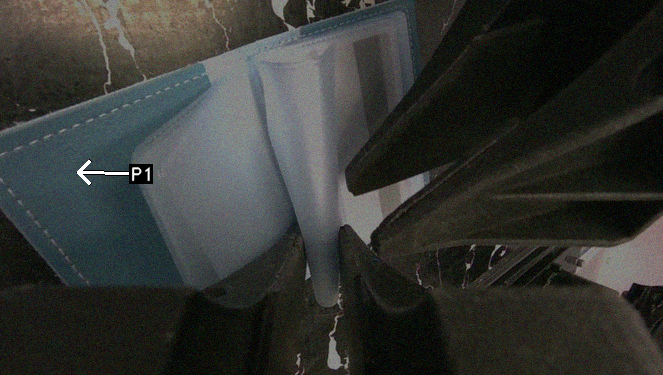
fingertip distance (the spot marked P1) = 9 cm
